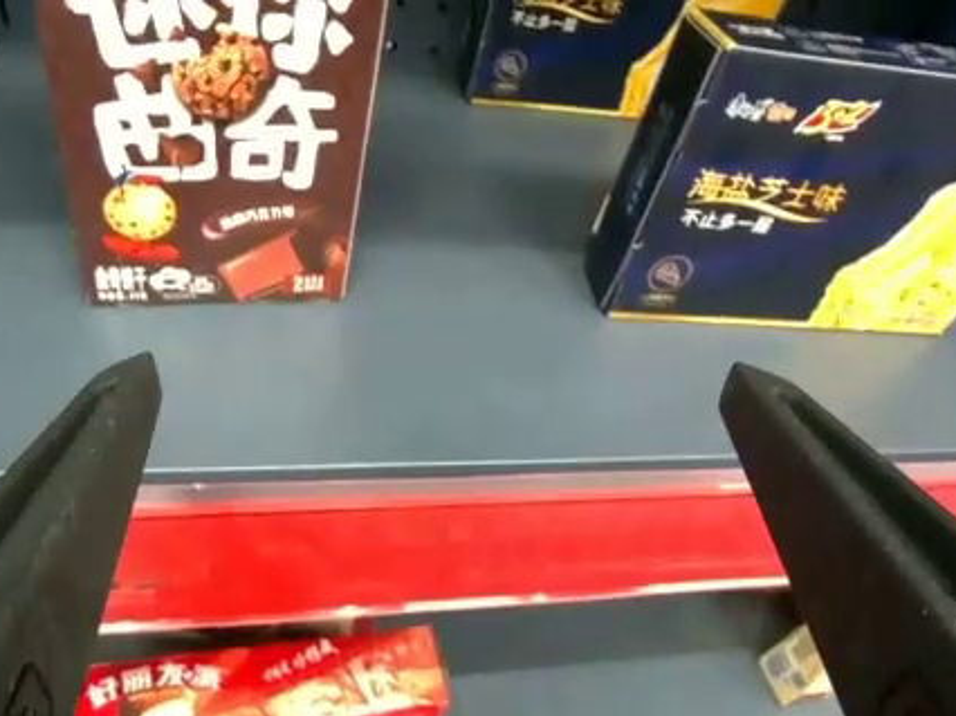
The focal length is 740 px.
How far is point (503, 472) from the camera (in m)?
0.23
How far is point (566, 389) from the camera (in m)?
0.26
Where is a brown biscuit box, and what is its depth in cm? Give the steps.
Pixel: (209, 88)
Edges: (63, 152), (362, 152)
Apparent size = 362 - 63 = 299 px
True size ~ 8.8 cm
Distance from the camera = focal length * true size / apparent size = 740 * 8.8 / 299 = 21.8 cm
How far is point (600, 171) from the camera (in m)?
0.38
